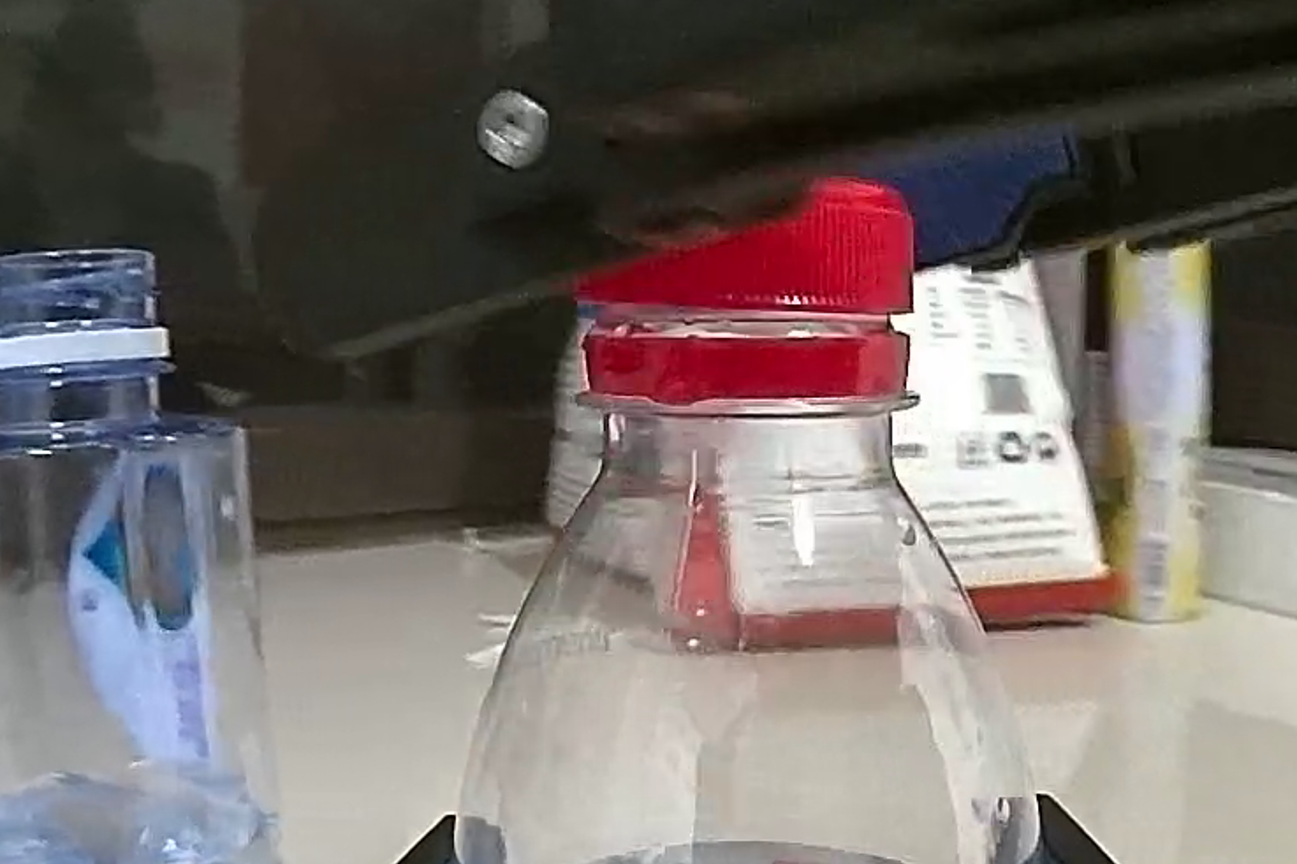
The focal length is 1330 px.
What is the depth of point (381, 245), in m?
0.097
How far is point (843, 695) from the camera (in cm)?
10.9
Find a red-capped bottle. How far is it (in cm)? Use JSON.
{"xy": [752, 834], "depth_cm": 10.6}
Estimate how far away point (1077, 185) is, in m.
0.128
